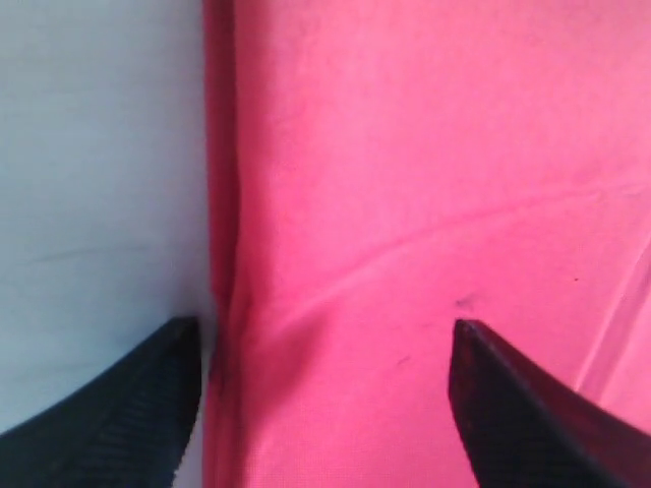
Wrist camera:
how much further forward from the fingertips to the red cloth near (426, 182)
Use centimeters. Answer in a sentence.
Only counting the approach direction, the red cloth near (426, 182) is forward of the fingertip plane by 4.1 centimeters.
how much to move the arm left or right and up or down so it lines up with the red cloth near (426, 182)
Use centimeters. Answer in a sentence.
Before approaching the red cloth near (426, 182), the arm must first move 2.9 centimeters to the right and 3.1 centimeters up.
